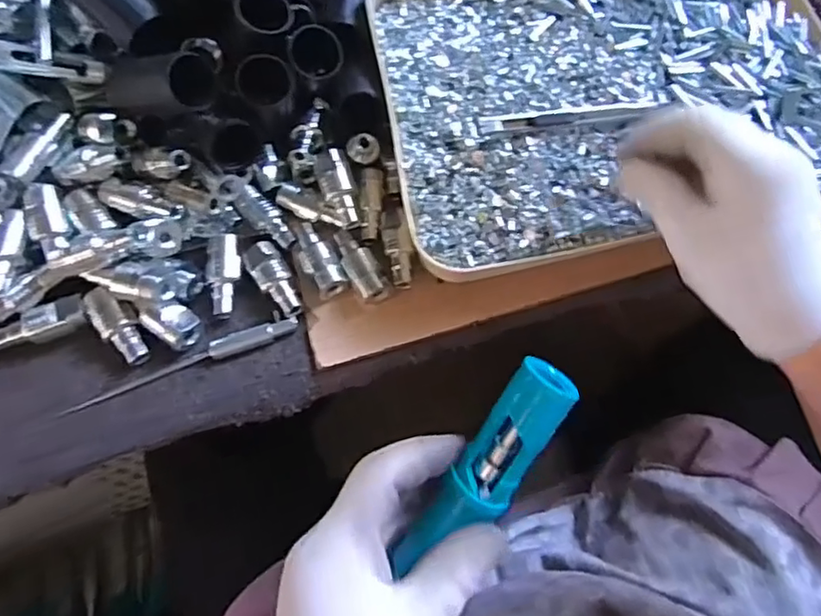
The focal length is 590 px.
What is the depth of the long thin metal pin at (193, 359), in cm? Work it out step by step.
Endpoints: (67, 408), (298, 326)
Real size ~ 14.6 cm
Size in pixels = sqrt((298 - 67)**2 + (408 - 326)**2) = 245 px
Depth = focal length * real size / size in pixels = 590 * 14.6 / 245 = 35.2 cm
